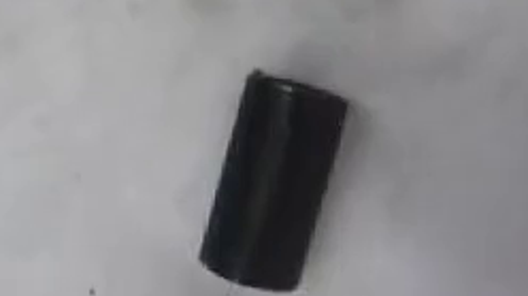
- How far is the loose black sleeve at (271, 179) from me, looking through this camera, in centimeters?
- about 17.1 centimeters
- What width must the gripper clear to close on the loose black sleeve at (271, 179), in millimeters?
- about 18 millimeters
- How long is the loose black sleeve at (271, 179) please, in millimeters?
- about 35 millimeters
